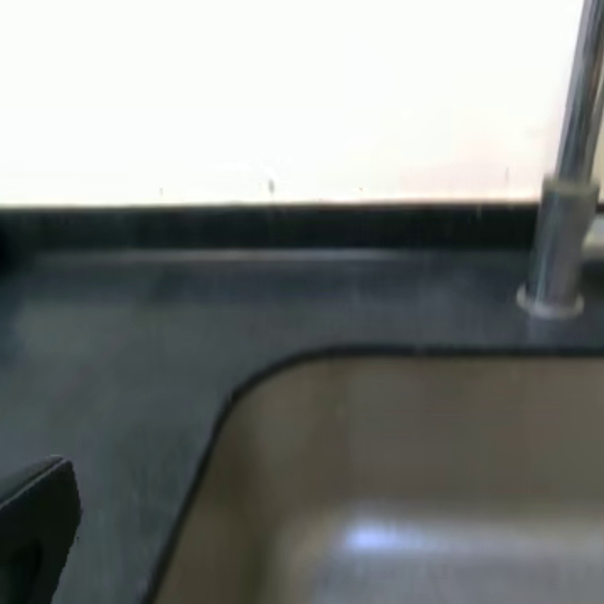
how far forward must the claw go to be level with the faucet at (572, 170)
a. 157 mm b. 283 mm
b

Should the end effector go left or right so it's aligned with the faucet at (572, 170)?
a. right b. left
a

